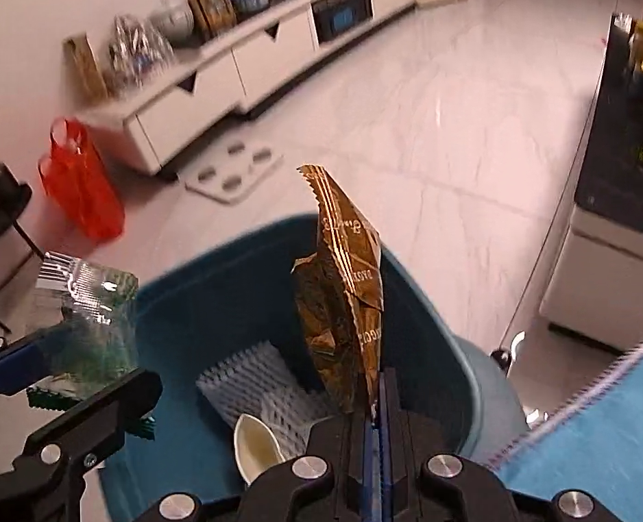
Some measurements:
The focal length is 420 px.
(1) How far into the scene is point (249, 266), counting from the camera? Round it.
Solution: ~0.3 m
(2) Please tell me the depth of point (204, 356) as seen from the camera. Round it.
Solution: ~0.3 m
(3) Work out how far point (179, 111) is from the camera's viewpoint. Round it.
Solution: ~1.3 m
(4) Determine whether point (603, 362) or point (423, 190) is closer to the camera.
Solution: point (603, 362)
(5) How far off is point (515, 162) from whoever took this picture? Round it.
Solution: ~1.2 m
